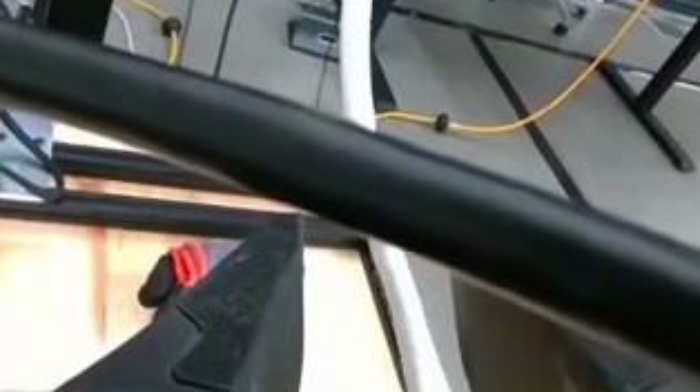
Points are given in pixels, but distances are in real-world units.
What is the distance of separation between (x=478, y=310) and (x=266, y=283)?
2.9 cm

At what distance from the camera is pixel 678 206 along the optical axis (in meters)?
2.69

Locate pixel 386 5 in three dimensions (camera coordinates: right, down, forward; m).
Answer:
(0.129, -0.677, 2.509)

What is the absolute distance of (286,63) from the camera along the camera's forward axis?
2330 mm

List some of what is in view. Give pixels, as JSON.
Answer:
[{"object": "white cable", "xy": [411, 301]}, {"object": "yellow cord", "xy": [618, 38]}]

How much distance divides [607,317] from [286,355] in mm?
46

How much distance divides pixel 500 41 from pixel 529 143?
75.7 cm

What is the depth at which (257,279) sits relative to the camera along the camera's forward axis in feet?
0.27

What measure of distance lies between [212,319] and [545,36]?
354.1 centimetres

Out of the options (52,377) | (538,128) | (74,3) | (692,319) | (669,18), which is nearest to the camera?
(692,319)

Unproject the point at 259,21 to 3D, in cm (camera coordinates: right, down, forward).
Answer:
(-31.7, -61.4, 246.8)

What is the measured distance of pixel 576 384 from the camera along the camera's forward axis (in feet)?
0.23

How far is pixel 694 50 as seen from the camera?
294.5 cm

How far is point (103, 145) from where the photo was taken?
2.024 ft

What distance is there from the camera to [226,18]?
7.911 ft

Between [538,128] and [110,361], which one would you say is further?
[538,128]

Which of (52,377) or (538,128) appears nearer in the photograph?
(52,377)

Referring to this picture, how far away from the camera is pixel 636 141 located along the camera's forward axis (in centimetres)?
294.9
